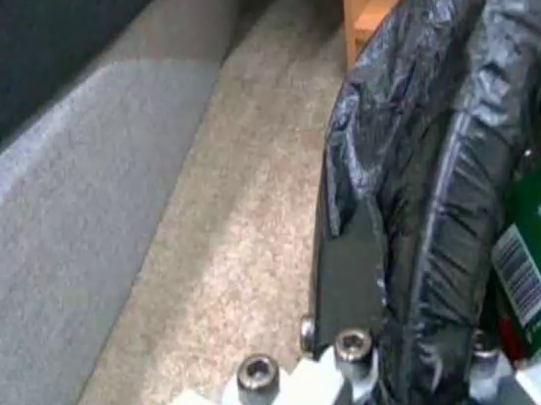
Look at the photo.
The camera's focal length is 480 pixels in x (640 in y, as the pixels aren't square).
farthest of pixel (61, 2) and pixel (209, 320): pixel (209, 320)
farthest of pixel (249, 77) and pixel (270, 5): pixel (270, 5)
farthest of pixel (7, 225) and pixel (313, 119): pixel (313, 119)
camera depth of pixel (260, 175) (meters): 0.597
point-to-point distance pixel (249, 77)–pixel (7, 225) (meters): 0.447
